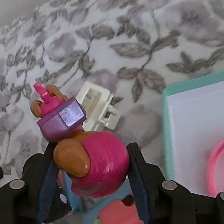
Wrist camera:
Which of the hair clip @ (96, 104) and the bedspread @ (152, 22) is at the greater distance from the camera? the bedspread
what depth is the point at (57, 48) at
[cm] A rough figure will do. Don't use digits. thirty-one centimetres
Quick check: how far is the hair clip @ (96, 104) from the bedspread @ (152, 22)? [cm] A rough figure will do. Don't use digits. fourteen centimetres
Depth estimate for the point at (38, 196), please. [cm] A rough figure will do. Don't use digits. seven centimetres
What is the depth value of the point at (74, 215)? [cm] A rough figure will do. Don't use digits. twenty centimetres
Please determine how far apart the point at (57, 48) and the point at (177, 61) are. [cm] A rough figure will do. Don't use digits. twenty centimetres
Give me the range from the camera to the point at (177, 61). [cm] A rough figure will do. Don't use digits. twenty-two centimetres
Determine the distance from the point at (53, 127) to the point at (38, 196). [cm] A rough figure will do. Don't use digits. four centimetres
